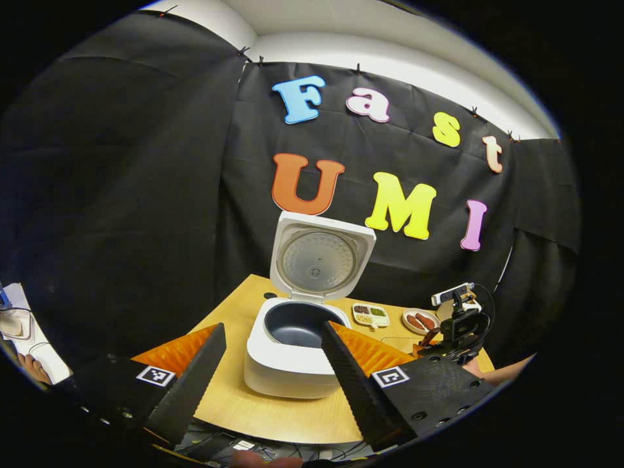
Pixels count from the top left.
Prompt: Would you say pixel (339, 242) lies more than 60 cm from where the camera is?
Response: No.

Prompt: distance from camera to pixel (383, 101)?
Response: 77 cm.

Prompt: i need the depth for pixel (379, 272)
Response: 90 cm.

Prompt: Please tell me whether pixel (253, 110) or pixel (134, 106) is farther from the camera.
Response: Pixel (253, 110).

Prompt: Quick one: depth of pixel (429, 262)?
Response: 89 cm.

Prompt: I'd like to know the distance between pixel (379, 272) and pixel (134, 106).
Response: 120 cm.

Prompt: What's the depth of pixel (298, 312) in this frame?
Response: 49 cm.

